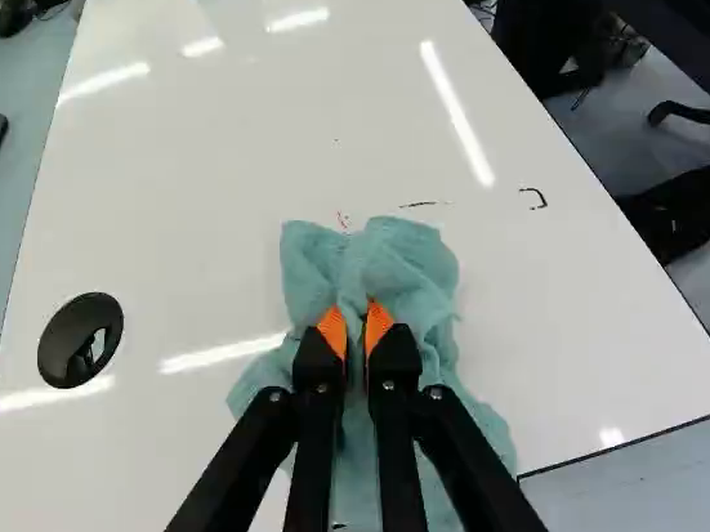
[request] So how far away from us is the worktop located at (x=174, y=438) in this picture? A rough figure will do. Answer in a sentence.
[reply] The distance between the lens and the worktop located at (x=174, y=438) is 24 centimeters.
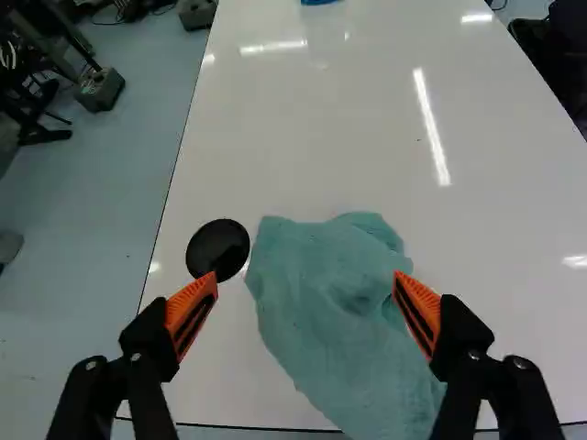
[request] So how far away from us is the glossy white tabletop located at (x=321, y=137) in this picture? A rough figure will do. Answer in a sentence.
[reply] The distance between the lens and the glossy white tabletop located at (x=321, y=137) is 34 centimeters.
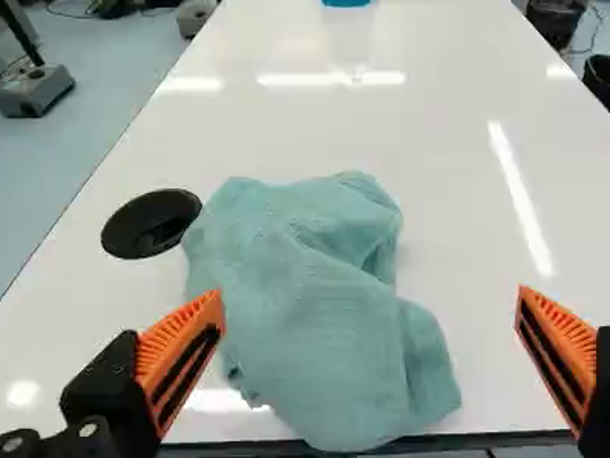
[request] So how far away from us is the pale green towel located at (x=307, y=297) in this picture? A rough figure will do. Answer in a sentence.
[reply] The distance between the lens and the pale green towel located at (x=307, y=297) is 22 centimeters.
